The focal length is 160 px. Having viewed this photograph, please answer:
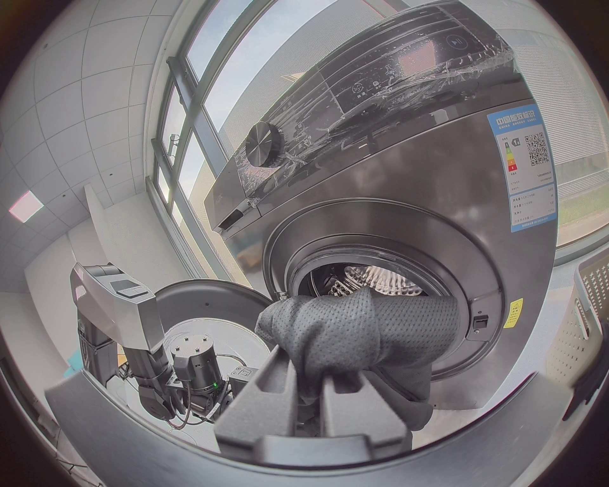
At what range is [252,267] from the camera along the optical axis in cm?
38.9

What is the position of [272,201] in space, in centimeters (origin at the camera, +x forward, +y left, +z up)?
(24.1, 4.9, 6.2)

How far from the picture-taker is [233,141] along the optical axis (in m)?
1.116

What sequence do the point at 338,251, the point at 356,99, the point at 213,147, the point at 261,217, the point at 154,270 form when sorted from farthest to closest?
the point at 154,270 → the point at 213,147 → the point at 261,217 → the point at 338,251 → the point at 356,99

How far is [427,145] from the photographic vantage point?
10.9cm

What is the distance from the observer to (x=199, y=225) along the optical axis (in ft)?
7.640

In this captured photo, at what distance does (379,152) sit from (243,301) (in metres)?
0.366

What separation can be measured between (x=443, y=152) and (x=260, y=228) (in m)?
0.280

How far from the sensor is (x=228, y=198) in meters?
0.298

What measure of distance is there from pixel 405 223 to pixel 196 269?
3.871 meters

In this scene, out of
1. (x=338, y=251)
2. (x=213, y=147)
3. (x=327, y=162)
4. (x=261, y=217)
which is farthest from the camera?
(x=213, y=147)

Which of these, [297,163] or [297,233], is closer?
[297,163]

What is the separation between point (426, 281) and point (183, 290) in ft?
1.443

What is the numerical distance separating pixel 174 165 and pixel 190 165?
0.539m

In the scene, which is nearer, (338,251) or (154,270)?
(338,251)

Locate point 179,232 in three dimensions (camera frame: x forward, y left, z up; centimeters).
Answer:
(301.7, 271.1, 22.2)

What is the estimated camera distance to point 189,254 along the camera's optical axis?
3085 millimetres

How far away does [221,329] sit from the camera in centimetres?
32.7

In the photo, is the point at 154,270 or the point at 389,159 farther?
the point at 154,270

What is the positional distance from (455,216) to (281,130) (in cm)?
21.3

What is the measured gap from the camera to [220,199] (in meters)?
0.321

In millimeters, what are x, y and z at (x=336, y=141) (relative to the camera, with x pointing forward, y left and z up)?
(148, -32, 102)

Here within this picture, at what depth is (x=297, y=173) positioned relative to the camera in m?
0.194
